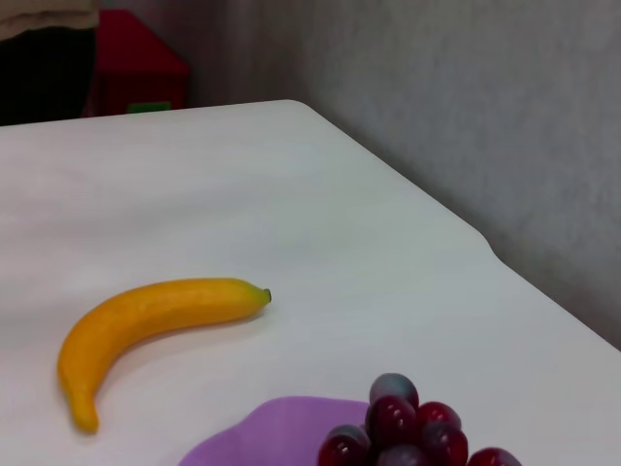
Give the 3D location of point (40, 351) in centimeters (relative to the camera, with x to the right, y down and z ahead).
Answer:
(-21.1, 9.0, 45.3)

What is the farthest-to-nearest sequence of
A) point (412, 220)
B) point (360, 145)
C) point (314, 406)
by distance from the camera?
1. point (360, 145)
2. point (412, 220)
3. point (314, 406)

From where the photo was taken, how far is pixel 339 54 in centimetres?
98.2

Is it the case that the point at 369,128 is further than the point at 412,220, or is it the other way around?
the point at 369,128

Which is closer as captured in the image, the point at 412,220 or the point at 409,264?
the point at 409,264

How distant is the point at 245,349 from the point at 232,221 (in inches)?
7.45

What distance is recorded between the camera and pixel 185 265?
57.4 centimetres

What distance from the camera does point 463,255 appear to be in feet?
2.32

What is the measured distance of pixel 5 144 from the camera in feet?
2.21

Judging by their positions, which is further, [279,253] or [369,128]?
[369,128]

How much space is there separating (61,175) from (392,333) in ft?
1.30

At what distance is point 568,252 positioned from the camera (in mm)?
705

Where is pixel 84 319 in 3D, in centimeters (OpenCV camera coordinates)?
(-17.4, 6.4, 44.6)

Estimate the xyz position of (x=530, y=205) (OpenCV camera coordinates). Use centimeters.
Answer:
(26.5, -3.6, 73.5)

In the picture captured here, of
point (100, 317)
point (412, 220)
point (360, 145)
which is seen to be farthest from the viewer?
point (360, 145)

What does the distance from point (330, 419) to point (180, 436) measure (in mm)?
109

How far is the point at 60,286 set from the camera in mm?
512

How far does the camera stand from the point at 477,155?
2.581ft

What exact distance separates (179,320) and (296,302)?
124 mm

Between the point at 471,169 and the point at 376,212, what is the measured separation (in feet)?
0.52

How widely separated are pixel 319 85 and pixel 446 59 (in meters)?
0.29

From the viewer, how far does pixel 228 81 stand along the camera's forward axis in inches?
50.86

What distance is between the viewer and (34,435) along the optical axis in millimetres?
397
